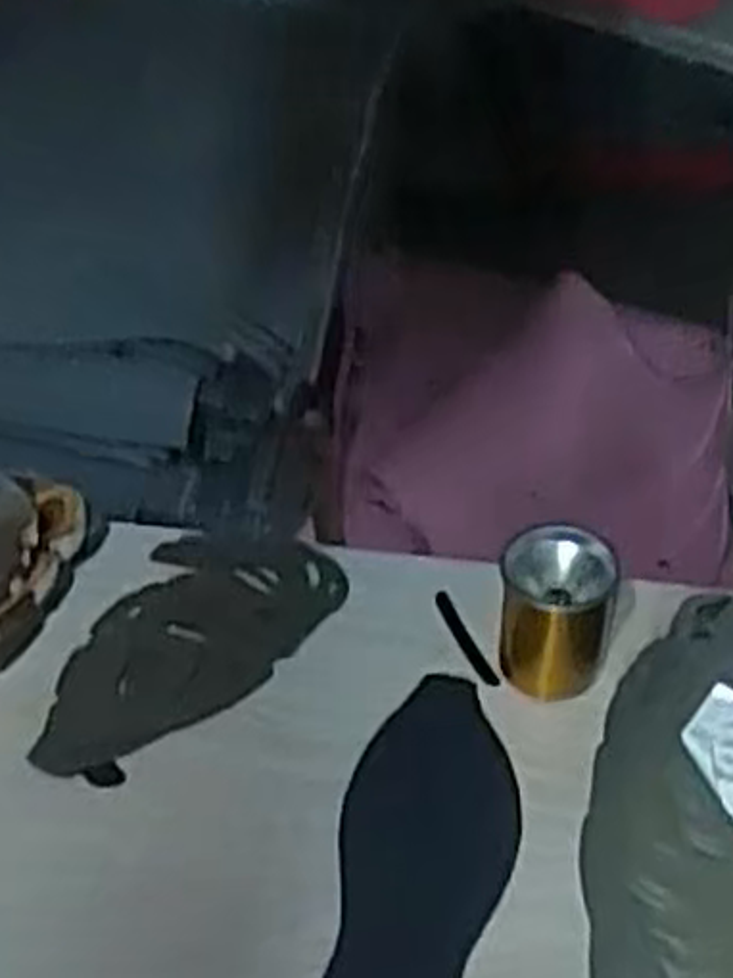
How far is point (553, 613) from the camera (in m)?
0.883
